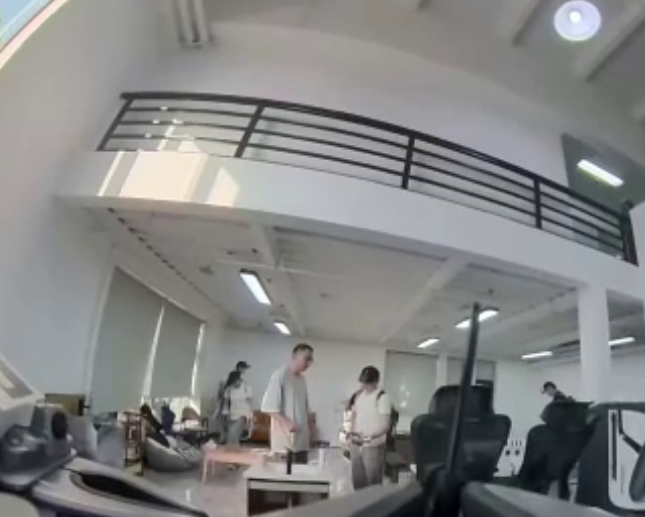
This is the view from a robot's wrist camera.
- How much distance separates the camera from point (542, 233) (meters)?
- It's about 2.396 m away.
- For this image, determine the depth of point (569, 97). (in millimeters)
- It's roughly 3433 mm from the lens.
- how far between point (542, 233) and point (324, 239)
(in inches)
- My estimate is 83.7 in.
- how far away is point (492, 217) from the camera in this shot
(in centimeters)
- Roughly 242.5 cm from the viewpoint.
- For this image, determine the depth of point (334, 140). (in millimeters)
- 2932 mm.
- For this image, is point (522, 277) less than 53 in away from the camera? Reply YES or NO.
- NO
